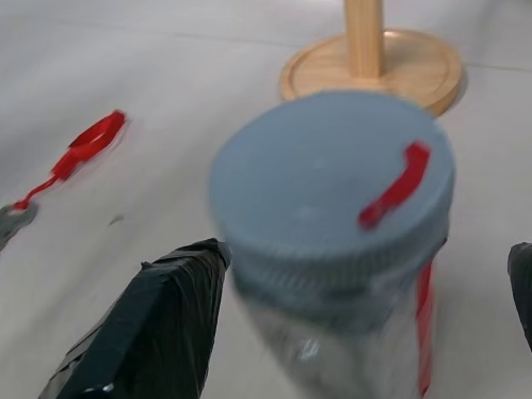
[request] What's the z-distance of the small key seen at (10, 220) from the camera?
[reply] Around 24 cm.
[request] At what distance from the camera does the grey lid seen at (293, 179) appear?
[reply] Estimated at 8 cm.
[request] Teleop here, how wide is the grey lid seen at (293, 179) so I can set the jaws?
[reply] 5 cm, roughly.
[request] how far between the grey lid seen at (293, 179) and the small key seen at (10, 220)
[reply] They're about 23 cm apart.
